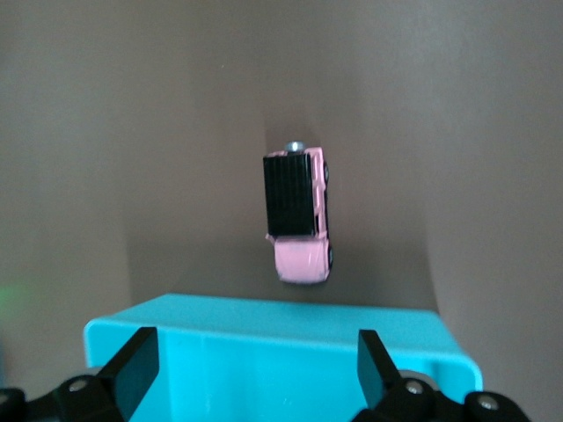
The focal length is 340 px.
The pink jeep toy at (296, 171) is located 15.5 centimetres from the end effector's fingertips.
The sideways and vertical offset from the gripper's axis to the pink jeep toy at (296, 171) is 2.2 centimetres right and 7.9 centimetres up.
